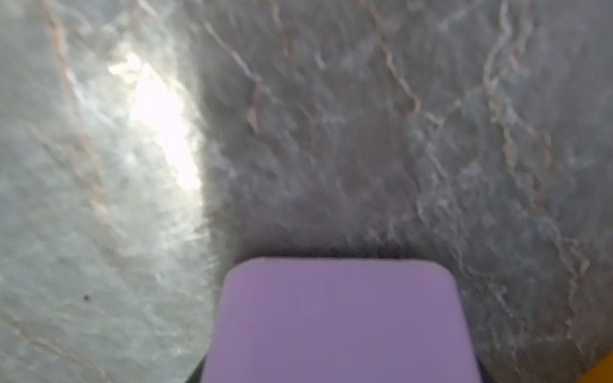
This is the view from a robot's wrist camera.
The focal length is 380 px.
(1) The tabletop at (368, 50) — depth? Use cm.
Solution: 5.5 centimetres.
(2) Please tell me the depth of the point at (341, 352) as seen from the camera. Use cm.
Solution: 7.0 centimetres.
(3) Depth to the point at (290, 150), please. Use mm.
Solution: 67 millimetres.
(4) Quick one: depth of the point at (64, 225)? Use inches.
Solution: 3.0 inches.
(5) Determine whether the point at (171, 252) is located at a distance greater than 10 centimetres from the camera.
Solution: No.
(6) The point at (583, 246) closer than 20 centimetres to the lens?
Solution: Yes.
